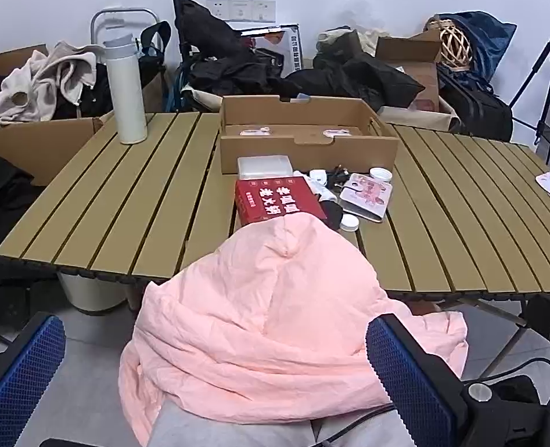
Q: Camera distance of the pink booklet @ (366, 194)? A rough figure will do. Answer in a sentence.
A: The pink booklet @ (366, 194) sits 53 cm from the camera.
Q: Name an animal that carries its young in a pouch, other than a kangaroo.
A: A wombat carries its young in a pouch.
Q: What's the z-distance of the slatted tan table @ (125, 215) from the camera? A rough figure will do. Answer in a sentence.
A: In camera coordinates, the slatted tan table @ (125, 215) has a depth of 49 cm.
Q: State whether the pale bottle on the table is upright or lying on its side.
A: The bottle is standing upright.
Q: How much distance separates the camera from the white bottle @ (125, 90)? A rough figure will do. Answer in a sentence.
A: The picture puts the white bottle @ (125, 90) at a depth of 60 cm.
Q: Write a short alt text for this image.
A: Pink fabric draped over the edge of a slatted table with a cardboard box and small items on it.
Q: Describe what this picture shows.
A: A slatted table holds a pale bottle, an open cardboard box and a cluster of small items, with a pink cloth or garment draped over its front edge and bags and boxes piled up behind it.
